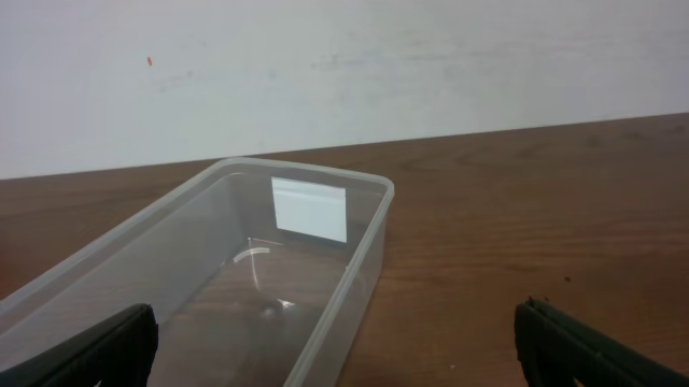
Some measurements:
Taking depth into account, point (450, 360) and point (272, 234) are 22.6 cm apart.
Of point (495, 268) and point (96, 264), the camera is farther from point (495, 268).
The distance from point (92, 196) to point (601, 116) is 88.1 cm.
